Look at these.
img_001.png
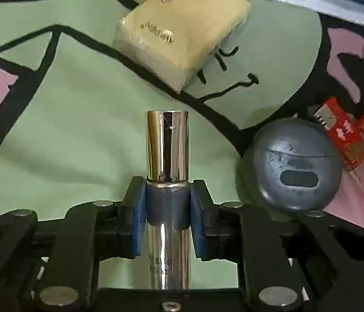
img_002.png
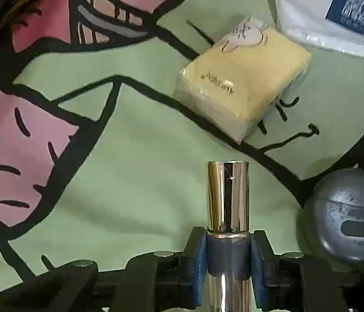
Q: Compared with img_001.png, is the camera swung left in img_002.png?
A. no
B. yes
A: B
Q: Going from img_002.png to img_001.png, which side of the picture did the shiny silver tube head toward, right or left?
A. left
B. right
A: A
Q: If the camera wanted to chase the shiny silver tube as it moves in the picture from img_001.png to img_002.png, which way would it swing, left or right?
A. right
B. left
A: A
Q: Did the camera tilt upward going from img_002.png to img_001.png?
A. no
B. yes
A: A
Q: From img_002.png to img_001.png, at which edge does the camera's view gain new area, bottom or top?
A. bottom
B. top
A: A
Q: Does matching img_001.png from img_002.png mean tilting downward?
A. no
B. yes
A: B
